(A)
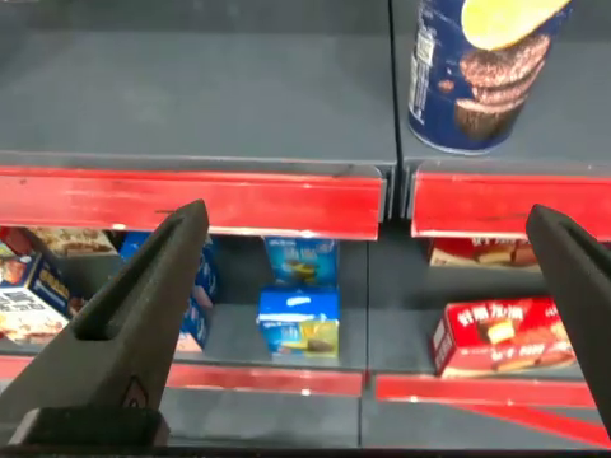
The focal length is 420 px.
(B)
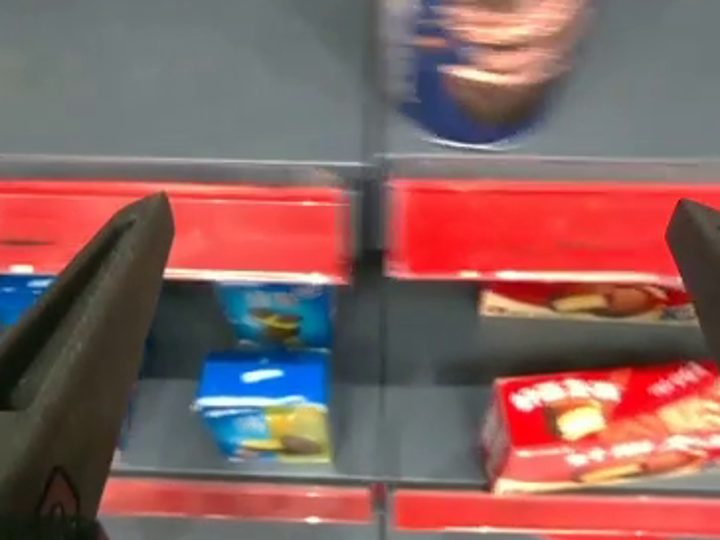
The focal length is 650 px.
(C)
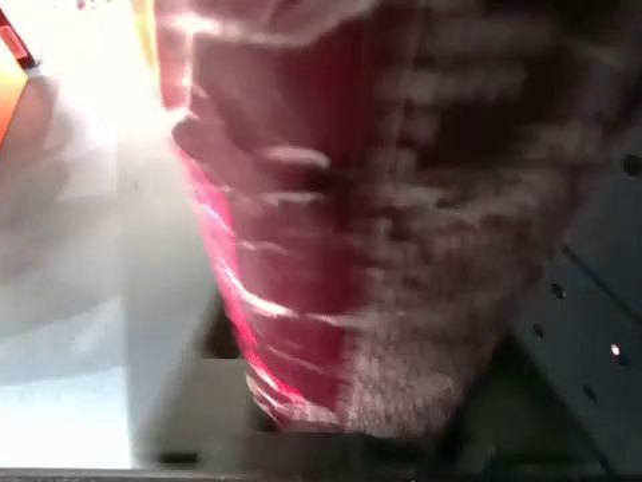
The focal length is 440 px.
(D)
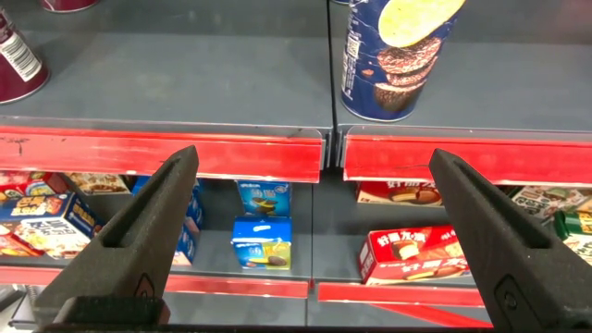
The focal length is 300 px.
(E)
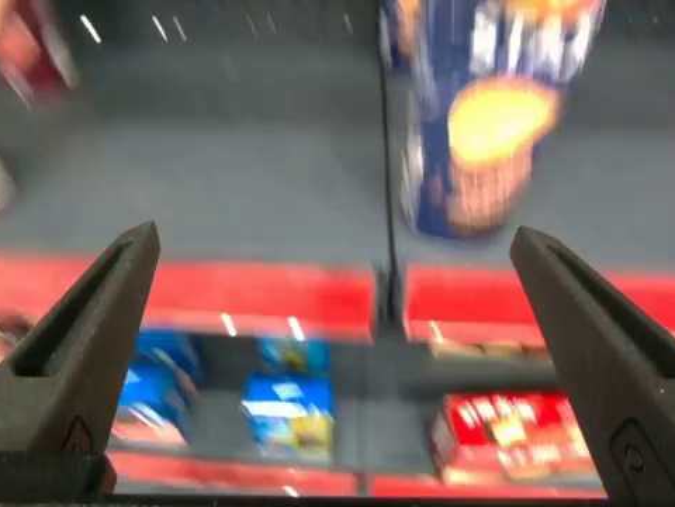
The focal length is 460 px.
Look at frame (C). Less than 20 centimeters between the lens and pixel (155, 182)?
no
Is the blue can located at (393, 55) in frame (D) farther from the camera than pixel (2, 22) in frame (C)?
no
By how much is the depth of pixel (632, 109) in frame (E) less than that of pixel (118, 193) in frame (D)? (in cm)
40.6 centimeters
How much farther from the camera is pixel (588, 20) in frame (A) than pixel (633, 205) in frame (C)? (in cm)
22.2 centimeters
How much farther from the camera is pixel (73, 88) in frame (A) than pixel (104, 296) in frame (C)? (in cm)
11.7 centimeters
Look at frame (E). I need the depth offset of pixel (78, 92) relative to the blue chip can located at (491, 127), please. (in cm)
21.1 centimeters
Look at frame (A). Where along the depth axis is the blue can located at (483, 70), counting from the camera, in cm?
21.4 centimeters
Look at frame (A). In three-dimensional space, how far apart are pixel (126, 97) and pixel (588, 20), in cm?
38.6 centimeters
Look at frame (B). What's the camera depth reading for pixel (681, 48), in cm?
29.5 centimeters
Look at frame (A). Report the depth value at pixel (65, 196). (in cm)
29.9 centimeters
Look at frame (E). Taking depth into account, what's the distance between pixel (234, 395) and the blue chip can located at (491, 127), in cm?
66.3 centimeters
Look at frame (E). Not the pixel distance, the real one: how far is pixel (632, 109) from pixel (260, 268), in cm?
34.6 centimeters
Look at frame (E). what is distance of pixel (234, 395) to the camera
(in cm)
76.8 centimeters
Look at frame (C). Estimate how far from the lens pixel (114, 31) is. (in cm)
43.8 centimeters
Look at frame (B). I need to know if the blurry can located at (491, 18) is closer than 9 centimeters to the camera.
no
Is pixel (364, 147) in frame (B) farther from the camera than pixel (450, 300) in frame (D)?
no
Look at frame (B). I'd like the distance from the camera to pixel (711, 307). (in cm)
11.0 centimeters
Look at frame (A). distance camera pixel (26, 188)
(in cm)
29.9 centimeters
